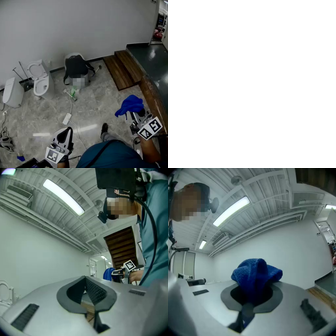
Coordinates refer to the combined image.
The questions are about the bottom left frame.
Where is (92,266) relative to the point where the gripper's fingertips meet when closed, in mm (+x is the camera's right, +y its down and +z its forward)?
(599, 1040, 3396)

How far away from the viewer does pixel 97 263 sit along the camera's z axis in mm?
3599

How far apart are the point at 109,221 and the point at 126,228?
826mm

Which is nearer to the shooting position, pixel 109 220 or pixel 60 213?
pixel 60 213

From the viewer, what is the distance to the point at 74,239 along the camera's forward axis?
199.3cm

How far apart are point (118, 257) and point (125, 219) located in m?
1.85

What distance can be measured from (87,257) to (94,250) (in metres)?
0.61

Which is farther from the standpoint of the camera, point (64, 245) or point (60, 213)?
point (64, 245)

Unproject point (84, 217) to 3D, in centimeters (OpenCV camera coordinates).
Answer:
(0.2, -116.5, 145.1)

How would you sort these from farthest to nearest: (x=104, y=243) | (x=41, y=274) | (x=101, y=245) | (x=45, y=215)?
(x=101, y=245)
(x=104, y=243)
(x=45, y=215)
(x=41, y=274)

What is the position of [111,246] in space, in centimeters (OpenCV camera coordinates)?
(133.7, -26.6, 223.0)

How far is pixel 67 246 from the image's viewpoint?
6.935ft

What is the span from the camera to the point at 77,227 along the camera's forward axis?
184.5 centimetres

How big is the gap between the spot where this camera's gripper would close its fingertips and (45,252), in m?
1.75

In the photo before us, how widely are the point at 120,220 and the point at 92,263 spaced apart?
2.97 meters

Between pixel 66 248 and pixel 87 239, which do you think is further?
pixel 87 239

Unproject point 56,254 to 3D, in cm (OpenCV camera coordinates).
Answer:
(-97.4, 9.9, 163.8)

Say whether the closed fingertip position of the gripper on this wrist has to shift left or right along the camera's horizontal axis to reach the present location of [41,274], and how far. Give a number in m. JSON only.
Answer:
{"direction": "left", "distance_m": 1.212}

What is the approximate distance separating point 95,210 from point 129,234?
1.72m

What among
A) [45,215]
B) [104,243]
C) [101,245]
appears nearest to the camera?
[45,215]

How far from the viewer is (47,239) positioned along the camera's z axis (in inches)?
58.48

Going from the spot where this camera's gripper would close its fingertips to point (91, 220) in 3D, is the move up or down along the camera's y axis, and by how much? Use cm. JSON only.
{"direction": "up", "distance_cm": 116.4}

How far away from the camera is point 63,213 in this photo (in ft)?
4.29

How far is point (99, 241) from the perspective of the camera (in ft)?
7.15

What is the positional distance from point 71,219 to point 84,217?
0.45m

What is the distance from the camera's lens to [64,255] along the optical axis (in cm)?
188.2

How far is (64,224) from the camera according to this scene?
1.66m
